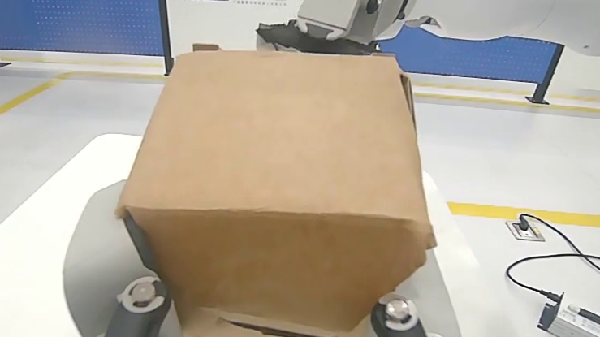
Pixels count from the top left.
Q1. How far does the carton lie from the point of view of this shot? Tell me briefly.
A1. Around 9.2 centimetres.

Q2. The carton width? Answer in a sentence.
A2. It measures about 6.9 centimetres.

